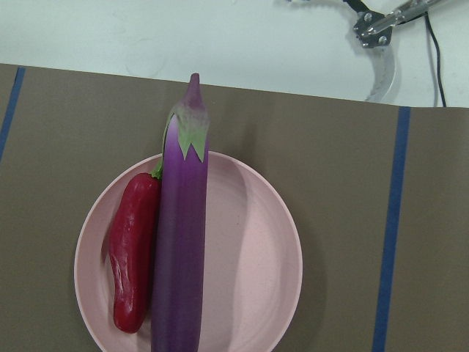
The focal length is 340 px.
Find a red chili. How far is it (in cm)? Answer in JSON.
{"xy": [133, 232], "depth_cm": 29.3}
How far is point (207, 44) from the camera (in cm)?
46.3
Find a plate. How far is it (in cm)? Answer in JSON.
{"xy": [253, 274], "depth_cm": 30.5}
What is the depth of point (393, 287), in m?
0.289
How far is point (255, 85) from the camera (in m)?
0.444
